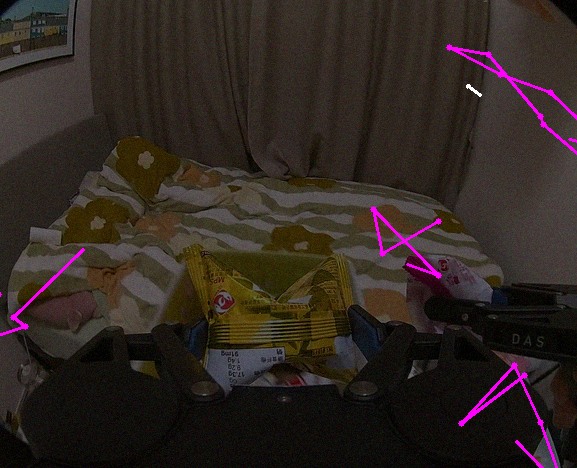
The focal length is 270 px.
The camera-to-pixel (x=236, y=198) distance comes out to one hundred four centimetres.
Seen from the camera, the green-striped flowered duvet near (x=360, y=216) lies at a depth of one hundred four centimetres.
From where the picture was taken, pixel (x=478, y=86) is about ninety-one centimetres away.
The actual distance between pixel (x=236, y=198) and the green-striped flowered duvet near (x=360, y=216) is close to fifty centimetres.
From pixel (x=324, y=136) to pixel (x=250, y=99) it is thirty-eight centimetres.
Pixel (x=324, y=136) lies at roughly one hundred seventeen centimetres from the camera.
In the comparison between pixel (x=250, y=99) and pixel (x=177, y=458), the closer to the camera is pixel (x=177, y=458).
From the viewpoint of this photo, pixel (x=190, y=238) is eighty-six centimetres away.
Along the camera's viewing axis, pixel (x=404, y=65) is ninety-eight centimetres out.
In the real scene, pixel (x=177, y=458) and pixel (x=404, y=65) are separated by one hundred forty-five centimetres, point to point.
